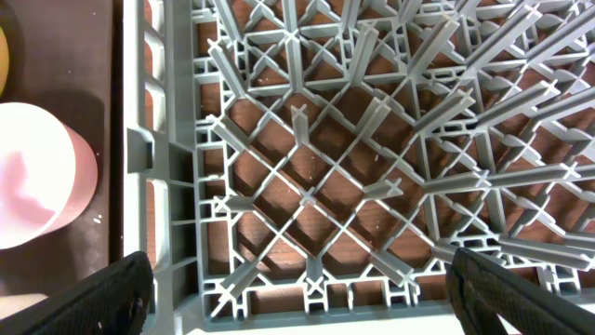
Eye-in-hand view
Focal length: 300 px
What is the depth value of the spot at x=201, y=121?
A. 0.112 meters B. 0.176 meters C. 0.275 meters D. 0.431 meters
C
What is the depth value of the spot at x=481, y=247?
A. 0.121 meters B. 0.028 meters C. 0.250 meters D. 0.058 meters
C
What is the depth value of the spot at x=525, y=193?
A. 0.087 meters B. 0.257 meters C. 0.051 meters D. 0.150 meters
B
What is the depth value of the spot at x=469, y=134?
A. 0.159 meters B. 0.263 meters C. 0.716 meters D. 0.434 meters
B
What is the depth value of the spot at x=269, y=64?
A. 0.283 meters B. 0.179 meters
A
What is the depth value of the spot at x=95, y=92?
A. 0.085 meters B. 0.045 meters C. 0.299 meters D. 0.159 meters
C
